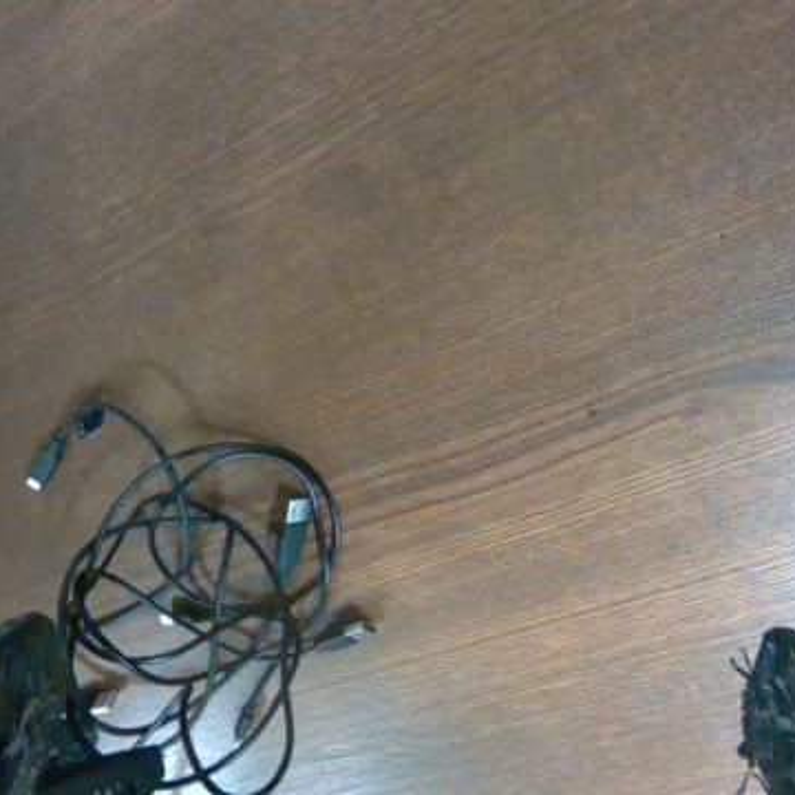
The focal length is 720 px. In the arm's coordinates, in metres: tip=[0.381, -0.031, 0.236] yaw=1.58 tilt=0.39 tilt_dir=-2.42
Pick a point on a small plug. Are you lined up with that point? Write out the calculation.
Small plug: pixel (49, 460)
Spot straight below the gripper: (551, 402)
Error right in the picture ~ -0.275 m
Error up in the picture ~ -0.045 m
Picture right, in the arm's axes = (cos(yaw), sin(yaw)) = (cos(1.58), sin(1.58)) = (-0.009, 1.000)
Picture up, in the arm's axes = (-sin(yaw), cos(yaw)) = (-1.000, -0.009)
Move = error right * picture right + error up * picture up = -0.275 * (-0.009, 1.000) + (-0.045) * (-1.000, -0.009) = (0.047, -0.275) m
New position = tip + move = (0.381, -0.031) + (0.047, -0.275) = (0.428, -0.306) m
Distance to move = sqrt(0.047**2 + (-0.275)**2) = 0.279 m
Lined up (within 0.02 m)? 0.279 >= 0.02, so no
